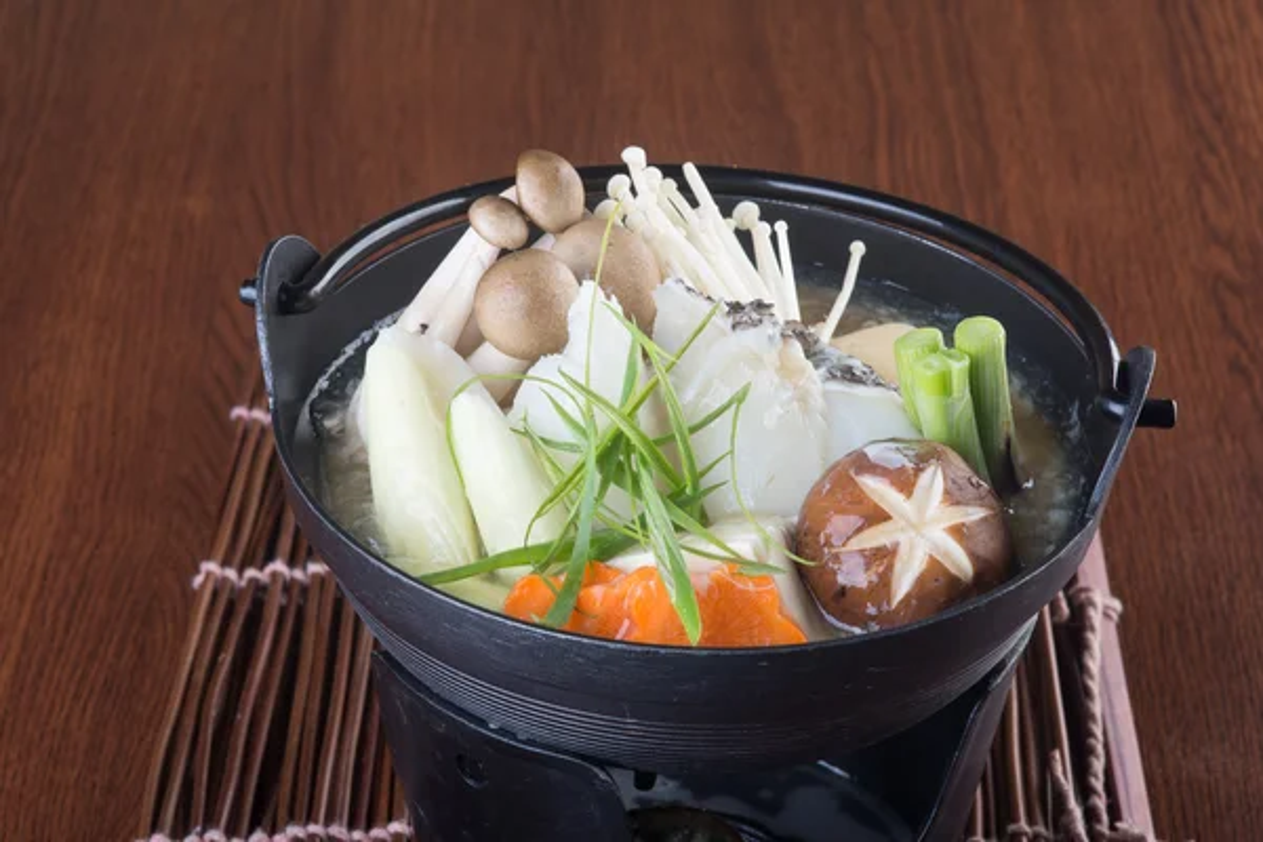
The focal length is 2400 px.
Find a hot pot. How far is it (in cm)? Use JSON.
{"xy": [685, 678], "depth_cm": 50.8}
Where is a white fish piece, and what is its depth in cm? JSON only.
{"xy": [765, 409], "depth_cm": 57.8}
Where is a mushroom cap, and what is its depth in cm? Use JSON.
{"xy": [883, 550], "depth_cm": 53.9}
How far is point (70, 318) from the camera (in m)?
0.821
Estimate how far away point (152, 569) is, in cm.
72.5
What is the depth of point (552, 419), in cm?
58.0
